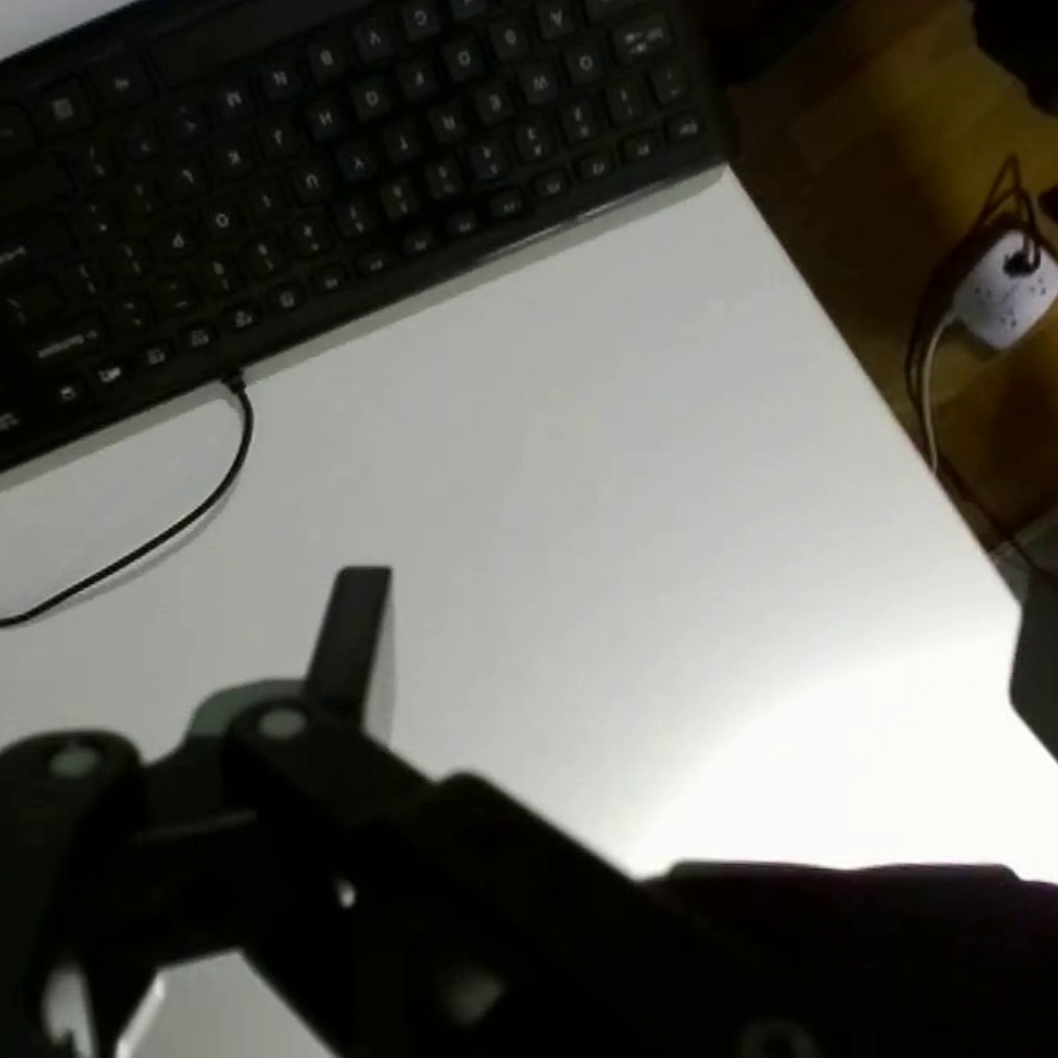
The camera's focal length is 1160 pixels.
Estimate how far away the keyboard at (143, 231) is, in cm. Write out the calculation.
Physical size: about 13.3 cm
Edge pixels: (59, 37), (209, 383)
Size in the image = sqrt((209 - 59)^2 + (383 - 37)^2) = 377 px
Depth = focal length * physical size / size in the image = 1160 * 13.3 / 377 = 40.9 cm
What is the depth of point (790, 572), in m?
0.532
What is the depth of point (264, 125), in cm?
42.2
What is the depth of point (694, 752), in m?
0.560
